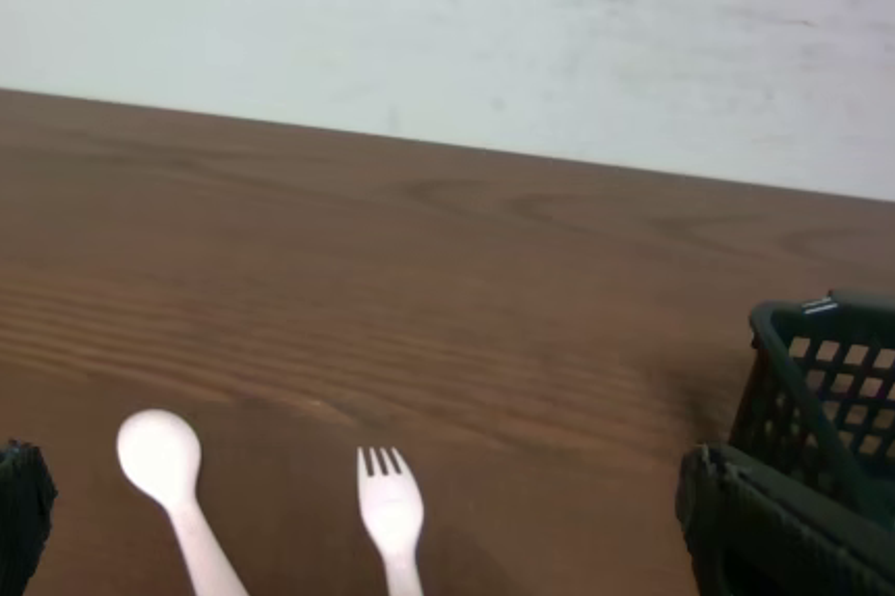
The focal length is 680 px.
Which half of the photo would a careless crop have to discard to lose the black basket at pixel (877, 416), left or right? Right.
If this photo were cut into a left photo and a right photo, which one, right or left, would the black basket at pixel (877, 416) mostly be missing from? Left.
